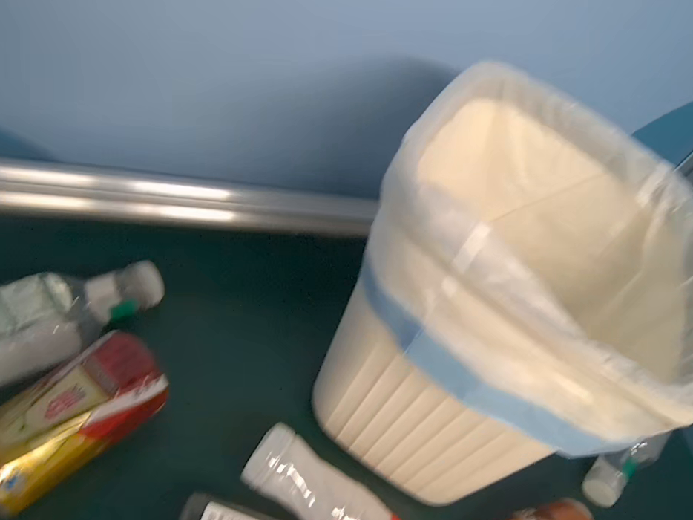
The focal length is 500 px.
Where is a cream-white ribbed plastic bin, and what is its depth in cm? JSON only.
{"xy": [536, 330], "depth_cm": 28.2}
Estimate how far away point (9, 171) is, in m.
0.43
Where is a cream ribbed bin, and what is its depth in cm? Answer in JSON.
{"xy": [442, 451], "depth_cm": 42.4}
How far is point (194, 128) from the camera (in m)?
0.47
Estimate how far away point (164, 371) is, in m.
0.48
